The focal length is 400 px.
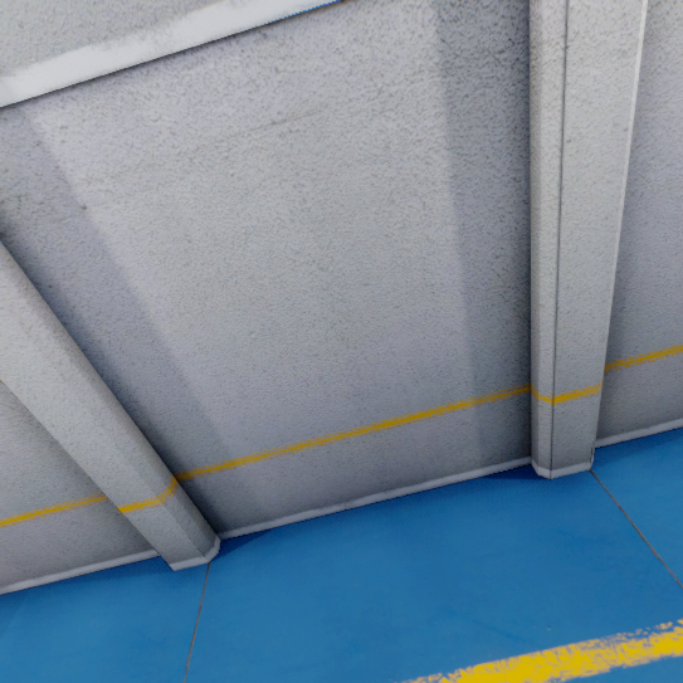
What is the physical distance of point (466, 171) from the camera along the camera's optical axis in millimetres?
2687

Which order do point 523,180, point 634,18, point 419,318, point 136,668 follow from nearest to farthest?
point 634,18 < point 523,180 < point 419,318 < point 136,668

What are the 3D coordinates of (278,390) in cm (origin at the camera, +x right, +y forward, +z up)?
(-53, 342, -43)

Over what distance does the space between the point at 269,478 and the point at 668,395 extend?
3.96 metres

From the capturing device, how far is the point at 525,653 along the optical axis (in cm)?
276

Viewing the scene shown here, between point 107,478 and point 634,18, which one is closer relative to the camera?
point 634,18

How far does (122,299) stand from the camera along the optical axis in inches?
116

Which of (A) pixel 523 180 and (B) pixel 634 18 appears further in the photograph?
(A) pixel 523 180

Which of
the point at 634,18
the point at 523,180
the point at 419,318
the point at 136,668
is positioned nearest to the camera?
the point at 634,18

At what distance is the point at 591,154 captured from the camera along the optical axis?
8.09 ft

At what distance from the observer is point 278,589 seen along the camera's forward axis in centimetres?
368

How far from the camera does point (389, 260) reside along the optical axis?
9.65 feet

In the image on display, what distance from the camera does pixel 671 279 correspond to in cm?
318

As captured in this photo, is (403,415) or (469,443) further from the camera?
(469,443)

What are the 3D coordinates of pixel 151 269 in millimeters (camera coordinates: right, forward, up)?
(-1305, 2853, 483)

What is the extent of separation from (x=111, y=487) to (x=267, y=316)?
6.90 ft

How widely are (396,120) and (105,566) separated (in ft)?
17.0

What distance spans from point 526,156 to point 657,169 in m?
0.95

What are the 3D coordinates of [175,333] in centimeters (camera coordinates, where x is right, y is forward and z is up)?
(-125, 310, 4)

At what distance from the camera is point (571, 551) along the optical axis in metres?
3.27

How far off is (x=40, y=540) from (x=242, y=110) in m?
4.53

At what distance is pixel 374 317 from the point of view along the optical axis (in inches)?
124

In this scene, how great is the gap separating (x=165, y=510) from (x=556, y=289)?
3.81 meters
